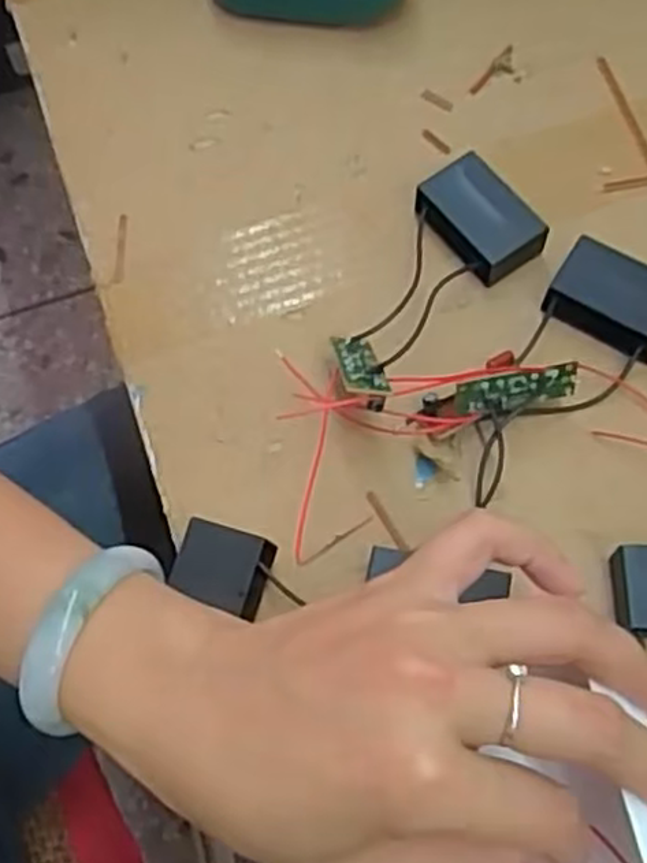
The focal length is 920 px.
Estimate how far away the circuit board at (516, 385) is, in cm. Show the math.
Opposite edges: (456, 401), (576, 381)
Real size ≈ 4.4 cm
Size in the image = √((576 − 456)² + (401 − 381)²) = 122 px
Depth = focal length × real size ÷ size in the image = 920 × 4.4 ÷ 122 = 33.2 cm
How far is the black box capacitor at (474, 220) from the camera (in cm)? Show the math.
Opposite edges: (437, 171), (524, 264)
Real size ≈ 5.1 cm
Size in the image = √((524 − 437)² + (264 − 171)²) = 127 px
Depth = focal length × real size ÷ size in the image = 920 × 5.1 ÷ 127 = 36.9 cm
